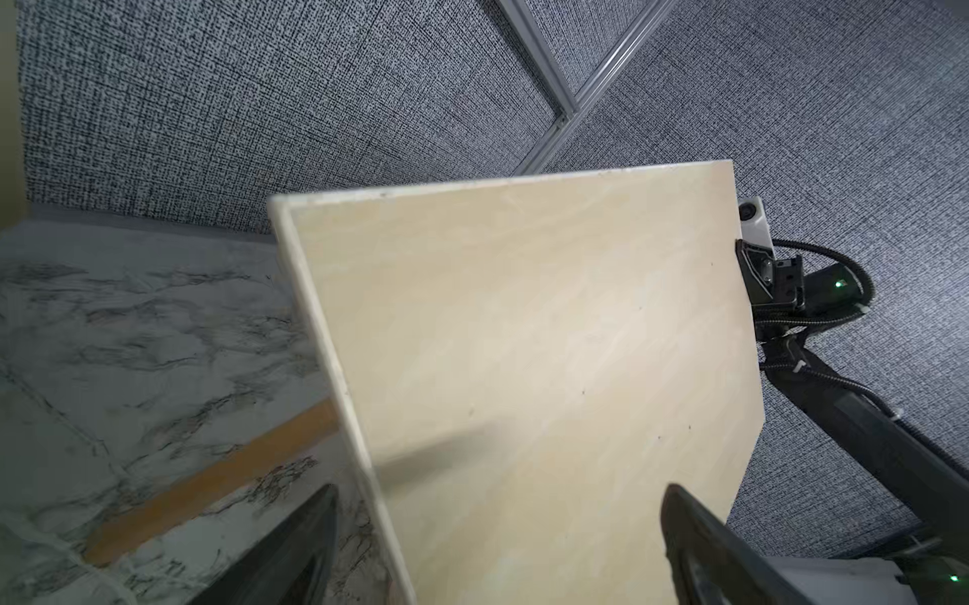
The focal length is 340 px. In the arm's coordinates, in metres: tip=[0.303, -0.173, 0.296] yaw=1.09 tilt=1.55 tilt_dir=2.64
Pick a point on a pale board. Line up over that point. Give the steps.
Pale board: at (530, 316)
Going straight down, the gripper lands at: (456, 530)
Error right in the picture ≈ -0.005 m, after correcting for the viewing angle (in raw pixels, the point is right of the landing spot)
Error up in the picture ≈ 0.056 m
Picture right, in the arm's axes = (cos(yaw), sin(yaw)) = (cos(1.09), sin(1.09)) = (0.462, 0.887)
Picture up, in the arm's axes = (-sin(yaw), cos(yaw)) = (-0.887, 0.462)
Move = error right × picture right + error up × picture up = -0.005 × (0.462, 0.887) + 0.056 × (-0.887, 0.462) = (-0.052, 0.021) m
Goal = tip + move = (0.303, -0.173) + (-0.052, 0.021) = (0.251, -0.152) m
Distance to move = √((-0.052)² + 0.021²) = 0.056 m
Already lined up (within 0.02 m)? 0.056 ≥ 0.02, so no
